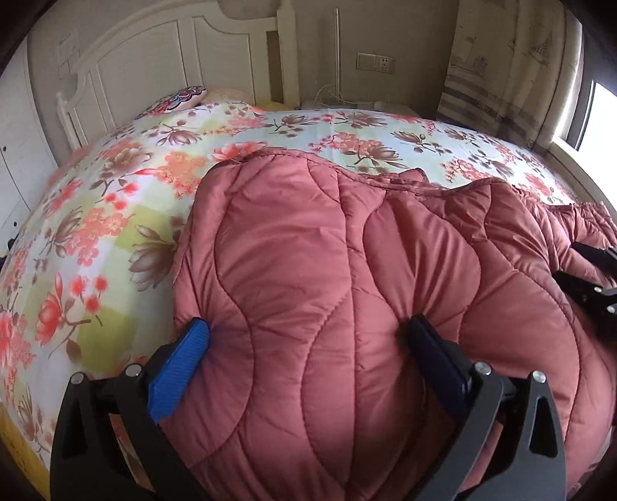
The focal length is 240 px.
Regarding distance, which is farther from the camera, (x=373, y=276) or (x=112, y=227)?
(x=112, y=227)

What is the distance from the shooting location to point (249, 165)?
0.438 ft

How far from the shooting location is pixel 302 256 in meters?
0.108

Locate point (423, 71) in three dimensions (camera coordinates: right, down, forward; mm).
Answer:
(553, -871, 787)

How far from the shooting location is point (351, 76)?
855 mm

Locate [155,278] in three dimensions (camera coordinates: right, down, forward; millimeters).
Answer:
(-128, 21, 170)

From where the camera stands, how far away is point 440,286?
0.349 ft

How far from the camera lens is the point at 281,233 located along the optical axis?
0.114 metres

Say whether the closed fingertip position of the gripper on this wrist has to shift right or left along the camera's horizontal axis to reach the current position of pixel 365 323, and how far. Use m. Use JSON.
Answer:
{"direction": "right", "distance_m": 0.025}

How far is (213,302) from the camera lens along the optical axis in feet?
0.345

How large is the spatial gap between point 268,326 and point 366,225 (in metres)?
0.076

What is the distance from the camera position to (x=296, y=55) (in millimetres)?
764

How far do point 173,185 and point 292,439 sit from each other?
0.874 ft

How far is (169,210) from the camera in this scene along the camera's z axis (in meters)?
0.217

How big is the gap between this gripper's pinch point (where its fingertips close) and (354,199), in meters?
0.073

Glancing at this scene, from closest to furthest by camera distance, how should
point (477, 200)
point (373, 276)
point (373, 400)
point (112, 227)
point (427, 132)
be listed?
1. point (373, 400)
2. point (373, 276)
3. point (477, 200)
4. point (112, 227)
5. point (427, 132)

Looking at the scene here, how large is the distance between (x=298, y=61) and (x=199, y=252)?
109.0 centimetres

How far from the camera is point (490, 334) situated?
84 mm

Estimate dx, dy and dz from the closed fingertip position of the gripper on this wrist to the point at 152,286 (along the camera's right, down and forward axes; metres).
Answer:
(-0.128, -0.007, 0.036)

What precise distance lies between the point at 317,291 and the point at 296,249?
0.89 inches

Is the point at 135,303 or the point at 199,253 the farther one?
the point at 135,303

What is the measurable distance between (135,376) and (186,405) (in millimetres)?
30

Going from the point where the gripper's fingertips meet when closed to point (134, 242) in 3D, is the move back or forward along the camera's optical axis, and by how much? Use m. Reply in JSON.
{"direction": "forward", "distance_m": 0.050}

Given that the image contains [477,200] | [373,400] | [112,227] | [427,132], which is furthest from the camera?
[427,132]

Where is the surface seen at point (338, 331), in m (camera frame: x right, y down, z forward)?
(0.012, 0.032, 0.091)

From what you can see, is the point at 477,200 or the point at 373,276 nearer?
the point at 373,276

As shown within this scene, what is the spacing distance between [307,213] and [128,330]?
0.161 meters
